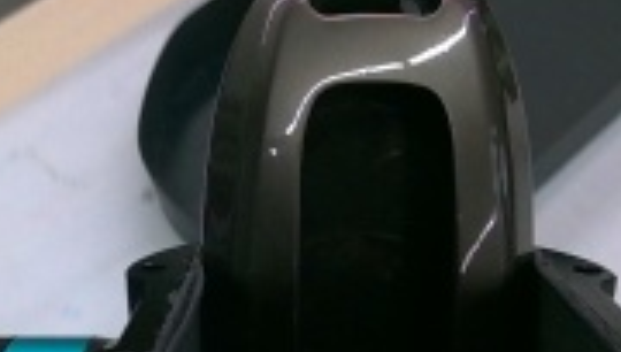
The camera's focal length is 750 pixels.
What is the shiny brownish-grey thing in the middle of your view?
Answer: It is a glossy, curved casing with a dark opening in it, probably part of your own gripper or wrist.
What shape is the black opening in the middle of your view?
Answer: It is a tall shape with rounded upper corners, like an arch.
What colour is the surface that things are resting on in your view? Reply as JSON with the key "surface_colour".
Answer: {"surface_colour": "white"}
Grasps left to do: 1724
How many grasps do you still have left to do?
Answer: 1724 grasps
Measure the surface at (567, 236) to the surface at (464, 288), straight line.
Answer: 21.7cm.
